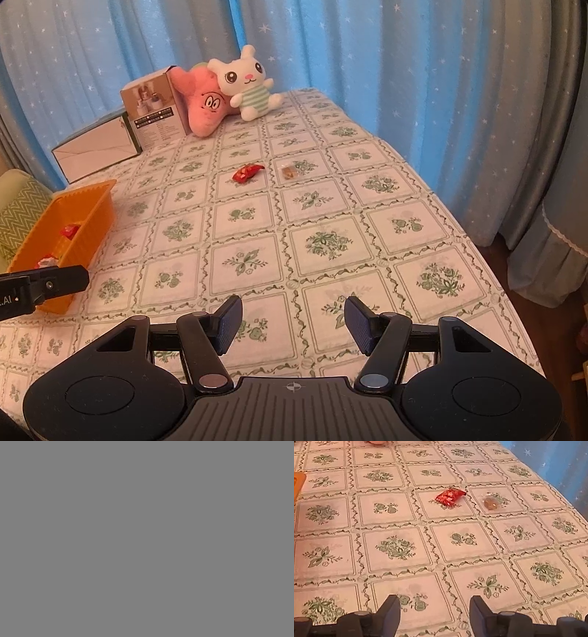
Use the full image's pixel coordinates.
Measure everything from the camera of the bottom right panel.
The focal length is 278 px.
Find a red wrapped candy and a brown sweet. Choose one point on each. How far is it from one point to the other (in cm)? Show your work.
Red wrapped candy: pixel (451, 497), depth ≈ 45.6 cm
Brown sweet: pixel (492, 502), depth ≈ 46.8 cm
Gap across the image ≈ 7.1 cm
Depth gap = 46.8 − 45.6 = 1.2 cm
Distance = √(gap across the image² + depth gap²) = √(7.1² + 1.2²) = 7.2 cm
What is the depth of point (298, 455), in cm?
52.1
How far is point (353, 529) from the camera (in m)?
0.39
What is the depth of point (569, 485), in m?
1.15
